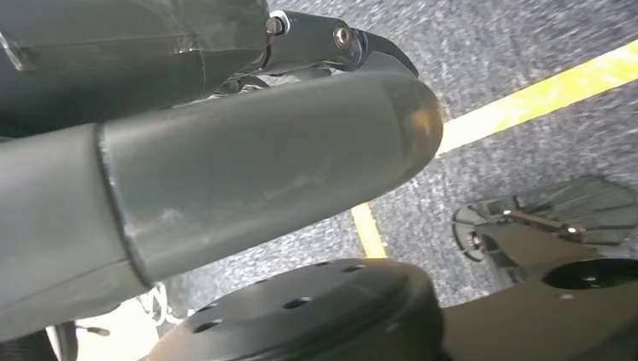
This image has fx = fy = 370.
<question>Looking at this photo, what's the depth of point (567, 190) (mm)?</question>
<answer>496 mm</answer>
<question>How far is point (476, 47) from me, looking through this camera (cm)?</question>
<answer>55.2 cm</answer>
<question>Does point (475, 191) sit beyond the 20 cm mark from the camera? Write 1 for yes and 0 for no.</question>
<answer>1</answer>
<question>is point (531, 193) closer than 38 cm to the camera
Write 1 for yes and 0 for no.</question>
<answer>0</answer>
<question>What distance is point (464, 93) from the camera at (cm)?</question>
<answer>57.3 cm</answer>
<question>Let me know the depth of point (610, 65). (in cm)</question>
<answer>45.7 cm</answer>
